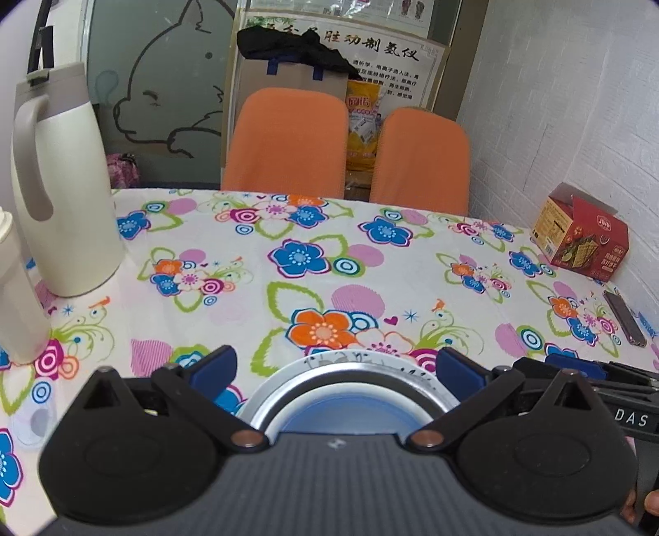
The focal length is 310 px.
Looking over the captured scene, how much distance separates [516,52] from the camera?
824 mm

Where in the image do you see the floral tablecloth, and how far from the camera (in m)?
(371,264), 0.426 m

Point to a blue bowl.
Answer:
[350,417]

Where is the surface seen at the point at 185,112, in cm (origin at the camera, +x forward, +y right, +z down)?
(119.2, -73.9, -77.7)

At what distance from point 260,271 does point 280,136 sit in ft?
2.117

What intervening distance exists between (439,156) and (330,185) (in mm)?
412

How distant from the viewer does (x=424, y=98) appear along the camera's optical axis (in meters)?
1.272

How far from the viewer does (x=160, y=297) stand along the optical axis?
303 millimetres

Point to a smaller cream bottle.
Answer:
[17, 297]

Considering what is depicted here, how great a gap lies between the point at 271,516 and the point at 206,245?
1.313ft

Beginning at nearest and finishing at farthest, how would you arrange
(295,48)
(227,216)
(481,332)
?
(481,332) < (227,216) < (295,48)

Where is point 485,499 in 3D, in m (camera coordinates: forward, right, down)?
(0.038, 0.025, 0.039)

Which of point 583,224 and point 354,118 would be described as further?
point 354,118

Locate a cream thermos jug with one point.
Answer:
(62, 198)

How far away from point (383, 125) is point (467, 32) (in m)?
0.797

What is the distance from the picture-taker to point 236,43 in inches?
37.60

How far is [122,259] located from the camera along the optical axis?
0.334m

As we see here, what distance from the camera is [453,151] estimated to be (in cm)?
98.9

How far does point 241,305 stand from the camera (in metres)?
0.323

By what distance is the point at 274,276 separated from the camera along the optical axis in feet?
1.214

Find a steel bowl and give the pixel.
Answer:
[354, 375]

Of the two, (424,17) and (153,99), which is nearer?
(424,17)

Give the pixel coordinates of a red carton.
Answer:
(581,239)
